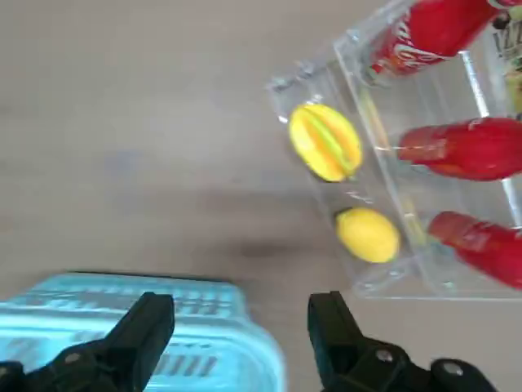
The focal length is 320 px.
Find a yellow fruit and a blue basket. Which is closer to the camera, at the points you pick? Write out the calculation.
Yellow fruit: pixel (364, 232), depth ≈ 39.2 cm
Blue basket: pixel (73, 312), depth ≈ 27.7 cm
Depths: 27.7 < 39.2
Closer to the camera: blue basket
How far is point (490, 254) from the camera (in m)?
0.276
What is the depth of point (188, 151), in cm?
41.4
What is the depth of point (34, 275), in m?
0.421
